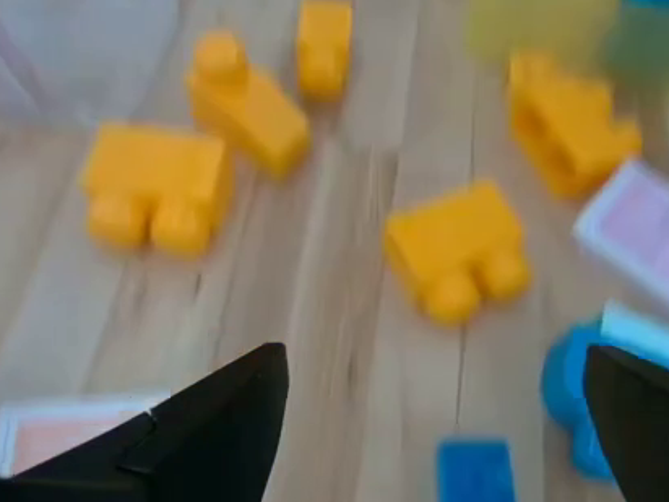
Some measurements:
Input: In standard pixel coordinates, does the yellow block at (158, 169) have a larger x-coordinate than the pink-backed card deck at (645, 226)?
Output: no
Input: Which way, left or right in the image, would the pink-backed card deck be shoved if the blue block at (476, 480) were pushed straight into it?
Output: right
Input: Stitching this image onto the right end of a panorama, would the blue block at (476, 480) sit nearer the stitch line than the far edge?
Output: no
Input: If the image is revealed gradually from the bottom up, which of the yellow block at (158, 169) or the blue block at (476, 480) appears last?
Output: the yellow block
